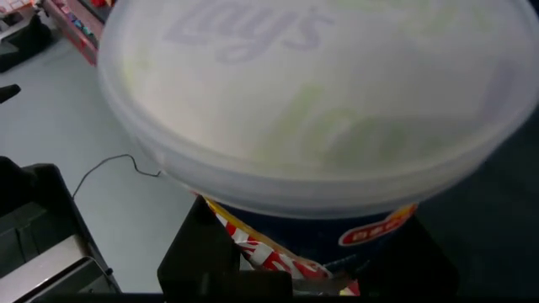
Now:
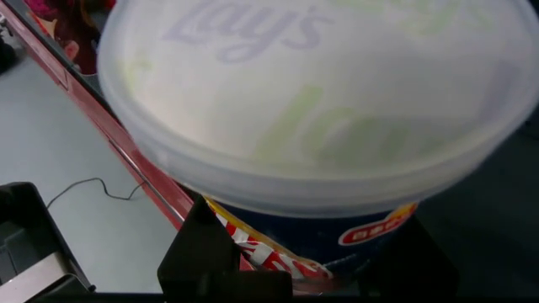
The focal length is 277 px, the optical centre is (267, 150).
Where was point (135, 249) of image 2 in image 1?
[162, 224]
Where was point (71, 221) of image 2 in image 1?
[102, 195]
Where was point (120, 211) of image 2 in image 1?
[148, 188]
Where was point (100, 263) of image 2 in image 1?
[130, 235]
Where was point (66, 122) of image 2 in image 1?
[98, 101]
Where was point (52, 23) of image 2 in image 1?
out of view
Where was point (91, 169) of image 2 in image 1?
[121, 147]
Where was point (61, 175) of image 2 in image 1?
[93, 151]
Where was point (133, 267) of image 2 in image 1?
[160, 241]
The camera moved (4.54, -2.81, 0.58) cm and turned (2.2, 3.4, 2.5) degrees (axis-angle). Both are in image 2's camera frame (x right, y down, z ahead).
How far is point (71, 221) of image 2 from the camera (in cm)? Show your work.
Match in image 1: (102, 195)
Lens distortion: small
Corrected for the turn = (102, 195) rotated by (-2.2, -3.4, -2.5) degrees = (80, 216)
Parallax in x = 80 − 71 = 9 px, too small to triangulate
Estimated depth ≈ 134.7 cm
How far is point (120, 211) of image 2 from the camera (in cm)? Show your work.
Match in image 1: (148, 188)
Lens distortion: small
Corrected for the turn = (148, 188) rotated by (-2.2, -3.4, -2.5) degrees = (129, 206)
Parallax in x = 129 − 120 = 9 px, too small to triangulate
Estimated depth ≈ 132.0 cm
